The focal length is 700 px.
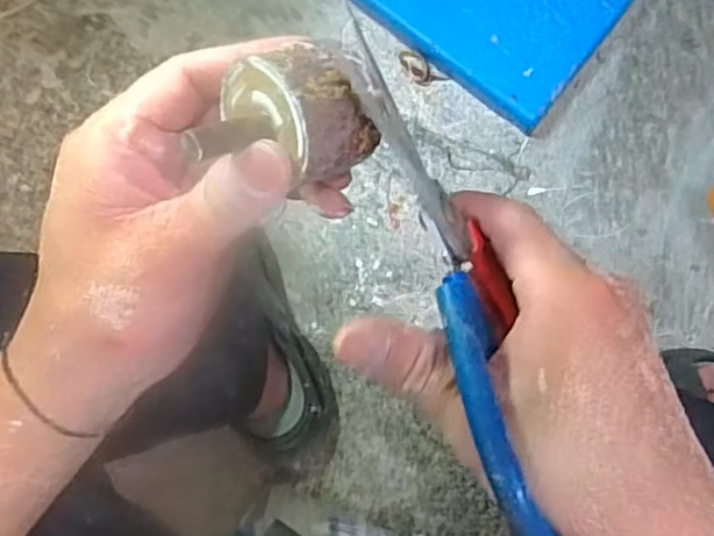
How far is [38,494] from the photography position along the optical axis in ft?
0.910

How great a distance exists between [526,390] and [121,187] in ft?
0.469

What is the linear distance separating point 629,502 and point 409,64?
0.655 meters

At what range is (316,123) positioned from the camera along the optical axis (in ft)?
0.701

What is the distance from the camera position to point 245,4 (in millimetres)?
831

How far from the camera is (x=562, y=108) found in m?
0.771

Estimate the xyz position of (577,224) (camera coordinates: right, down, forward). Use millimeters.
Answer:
(251, -49, 768)

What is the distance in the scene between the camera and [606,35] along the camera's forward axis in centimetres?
73.6

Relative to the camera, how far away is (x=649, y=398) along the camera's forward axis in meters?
0.214

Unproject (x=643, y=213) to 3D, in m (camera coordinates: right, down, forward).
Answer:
(0.327, -0.062, 0.764)

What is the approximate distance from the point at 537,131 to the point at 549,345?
0.601 meters

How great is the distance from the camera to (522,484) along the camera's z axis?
0.207 metres

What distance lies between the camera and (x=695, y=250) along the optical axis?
754mm

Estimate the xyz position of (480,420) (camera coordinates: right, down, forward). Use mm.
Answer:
(38, 45, 208)

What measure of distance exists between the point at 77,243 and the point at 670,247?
68.5 cm

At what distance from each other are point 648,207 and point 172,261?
66.2 centimetres

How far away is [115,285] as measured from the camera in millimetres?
230

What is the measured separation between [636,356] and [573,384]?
0.027m
